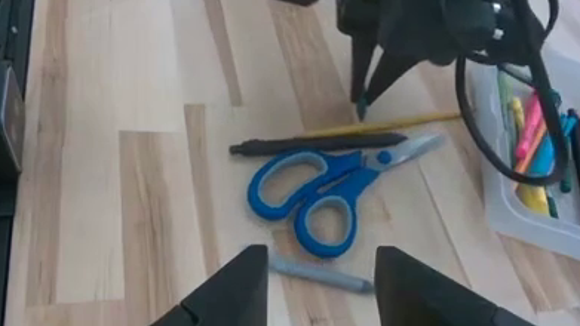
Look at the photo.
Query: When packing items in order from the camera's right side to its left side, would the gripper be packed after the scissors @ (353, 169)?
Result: yes
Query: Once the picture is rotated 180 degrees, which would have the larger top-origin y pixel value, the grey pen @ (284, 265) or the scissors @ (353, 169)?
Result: the scissors
